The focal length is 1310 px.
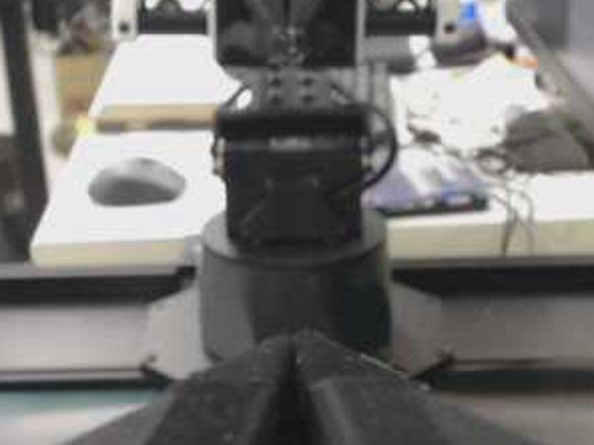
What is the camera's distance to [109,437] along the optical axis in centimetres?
10.8

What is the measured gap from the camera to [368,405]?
0.391 feet

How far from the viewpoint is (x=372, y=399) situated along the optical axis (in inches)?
4.76

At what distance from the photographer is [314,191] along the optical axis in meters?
0.690

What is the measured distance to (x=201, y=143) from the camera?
4.261 feet

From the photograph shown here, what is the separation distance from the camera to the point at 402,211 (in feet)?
3.703
